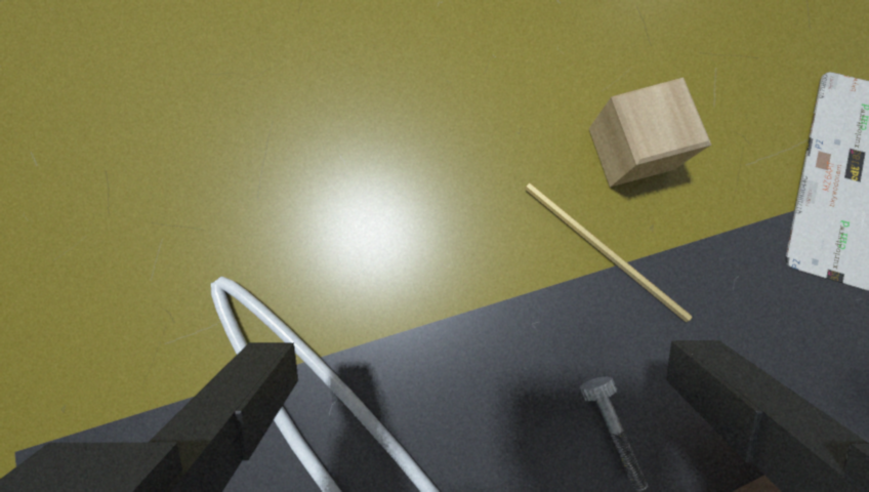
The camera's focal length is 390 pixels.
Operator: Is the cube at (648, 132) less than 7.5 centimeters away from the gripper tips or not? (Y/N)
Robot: N
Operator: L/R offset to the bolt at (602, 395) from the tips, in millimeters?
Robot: Right by 45 millimeters
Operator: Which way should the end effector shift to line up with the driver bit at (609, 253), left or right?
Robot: Right
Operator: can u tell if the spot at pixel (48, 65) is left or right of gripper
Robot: Left
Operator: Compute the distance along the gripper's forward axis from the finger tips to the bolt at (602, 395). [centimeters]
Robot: 2.2 centimeters
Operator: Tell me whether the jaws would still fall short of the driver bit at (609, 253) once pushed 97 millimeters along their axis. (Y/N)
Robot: N
